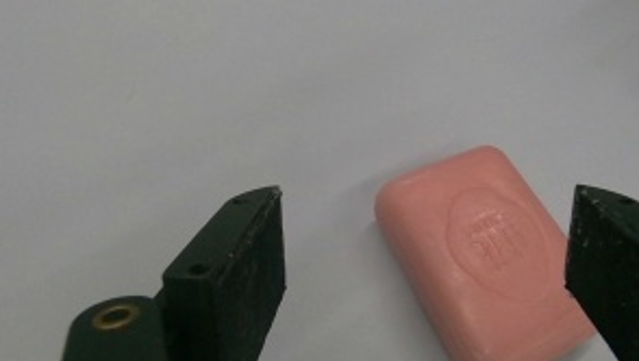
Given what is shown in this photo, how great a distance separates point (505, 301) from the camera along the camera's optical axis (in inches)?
5.53

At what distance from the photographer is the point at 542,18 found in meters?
0.249

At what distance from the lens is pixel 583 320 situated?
0.452 feet

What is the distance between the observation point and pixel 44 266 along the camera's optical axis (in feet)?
0.593

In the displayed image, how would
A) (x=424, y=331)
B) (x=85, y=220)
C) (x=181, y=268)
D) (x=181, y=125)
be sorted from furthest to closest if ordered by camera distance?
(x=181, y=125)
(x=85, y=220)
(x=424, y=331)
(x=181, y=268)

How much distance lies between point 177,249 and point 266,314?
0.331ft

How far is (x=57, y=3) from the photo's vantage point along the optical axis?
0.836 ft

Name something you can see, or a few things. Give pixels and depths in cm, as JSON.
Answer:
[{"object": "soap", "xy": [485, 262], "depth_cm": 14.7}]

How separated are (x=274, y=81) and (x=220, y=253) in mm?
159

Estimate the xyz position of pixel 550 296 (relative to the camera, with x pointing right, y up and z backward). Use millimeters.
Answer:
(73, -37, -141)

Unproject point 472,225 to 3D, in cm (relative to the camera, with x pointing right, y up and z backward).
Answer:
(5.2, -1.5, -15.4)

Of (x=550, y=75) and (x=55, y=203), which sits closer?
(x=55, y=203)

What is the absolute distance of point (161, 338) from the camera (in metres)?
0.065

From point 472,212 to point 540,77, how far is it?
0.110 meters

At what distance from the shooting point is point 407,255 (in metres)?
0.159

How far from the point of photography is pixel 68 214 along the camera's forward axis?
19.2 centimetres

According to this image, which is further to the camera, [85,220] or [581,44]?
[581,44]

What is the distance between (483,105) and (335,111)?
70mm
